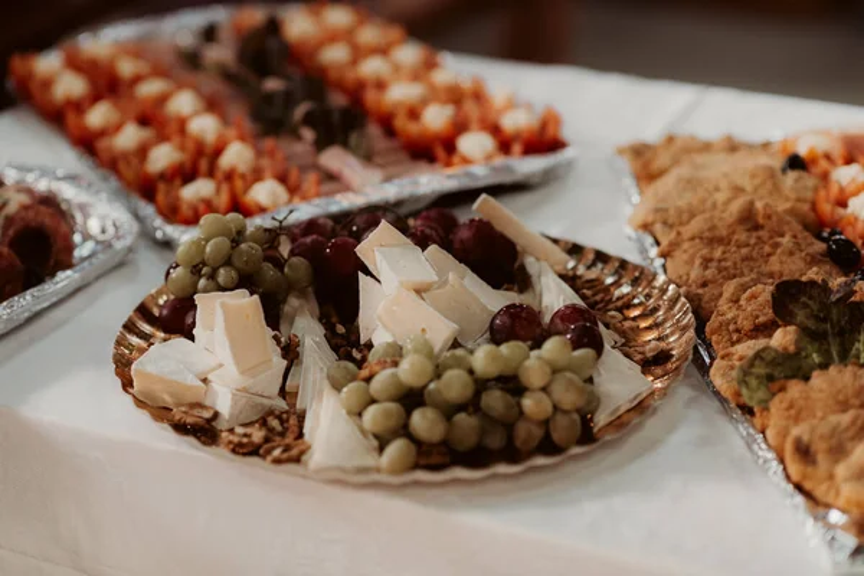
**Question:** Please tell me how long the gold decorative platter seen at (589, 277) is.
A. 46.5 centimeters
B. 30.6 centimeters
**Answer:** B

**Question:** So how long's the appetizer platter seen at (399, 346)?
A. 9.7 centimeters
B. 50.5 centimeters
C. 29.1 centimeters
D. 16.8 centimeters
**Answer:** C

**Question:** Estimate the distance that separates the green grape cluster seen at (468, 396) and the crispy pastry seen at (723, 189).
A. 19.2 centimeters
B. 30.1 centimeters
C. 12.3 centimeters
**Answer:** B

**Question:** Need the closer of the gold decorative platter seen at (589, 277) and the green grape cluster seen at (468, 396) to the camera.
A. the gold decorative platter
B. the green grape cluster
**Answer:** B

